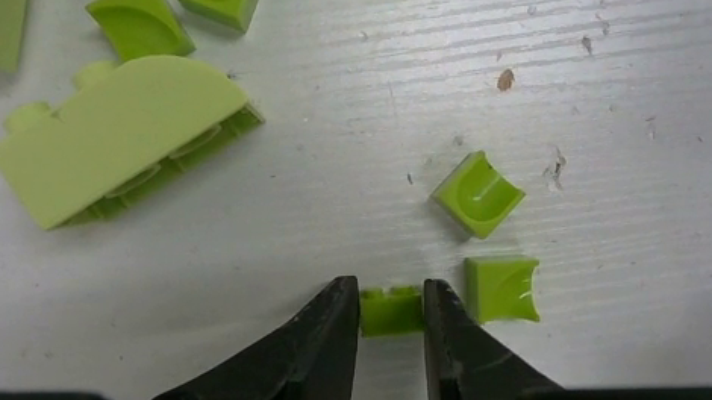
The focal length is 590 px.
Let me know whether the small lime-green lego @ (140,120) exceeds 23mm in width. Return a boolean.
True
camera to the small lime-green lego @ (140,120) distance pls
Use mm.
Approximately 115mm
